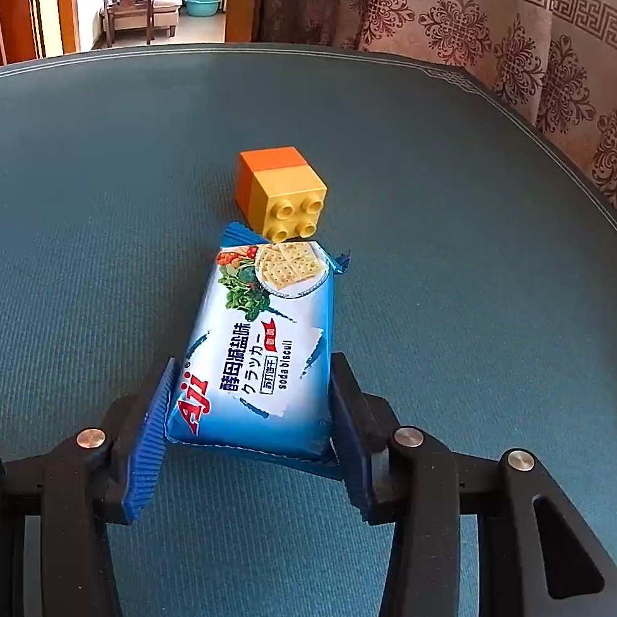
**Which object, the teal cloth at pixel (21, 247) or the blue snack pack, has more distance to the camera?**
teal cloth

**How about the blue snack pack, does it exceed 1 inch across?**
Yes.

